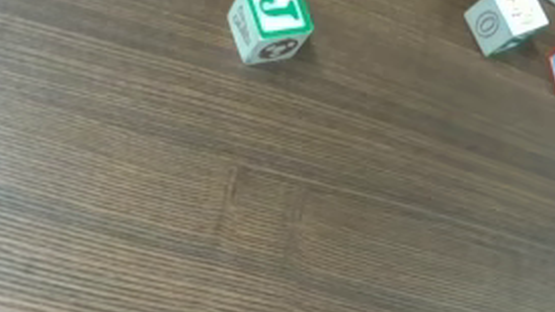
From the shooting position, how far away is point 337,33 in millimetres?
368

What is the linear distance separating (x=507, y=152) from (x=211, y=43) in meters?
0.18

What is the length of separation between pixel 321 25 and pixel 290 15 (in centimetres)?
4.5

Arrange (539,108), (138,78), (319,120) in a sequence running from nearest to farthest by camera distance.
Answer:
(138,78), (319,120), (539,108)

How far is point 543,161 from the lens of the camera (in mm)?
388

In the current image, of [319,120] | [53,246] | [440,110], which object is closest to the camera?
[53,246]

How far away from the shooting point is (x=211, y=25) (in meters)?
0.34

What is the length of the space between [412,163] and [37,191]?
0.19 meters

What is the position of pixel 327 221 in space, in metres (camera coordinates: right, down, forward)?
(0.025, 0.034, 0.332)

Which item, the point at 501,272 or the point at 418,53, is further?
the point at 418,53

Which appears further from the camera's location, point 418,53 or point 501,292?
point 418,53

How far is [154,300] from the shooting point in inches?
11.55

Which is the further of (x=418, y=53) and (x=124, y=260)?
(x=418, y=53)

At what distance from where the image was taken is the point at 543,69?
410 mm

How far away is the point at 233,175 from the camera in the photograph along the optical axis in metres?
0.32

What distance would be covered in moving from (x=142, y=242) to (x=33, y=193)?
52 mm

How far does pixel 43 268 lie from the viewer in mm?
283

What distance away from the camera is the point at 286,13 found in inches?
12.79

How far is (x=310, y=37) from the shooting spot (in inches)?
14.24

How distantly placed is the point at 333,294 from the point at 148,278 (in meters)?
0.09

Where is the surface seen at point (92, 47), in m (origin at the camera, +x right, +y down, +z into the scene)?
(-0.088, -0.051, 0.320)

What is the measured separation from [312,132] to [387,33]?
81 mm

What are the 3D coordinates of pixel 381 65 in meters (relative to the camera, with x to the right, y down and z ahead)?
(0.059, -0.050, 0.371)
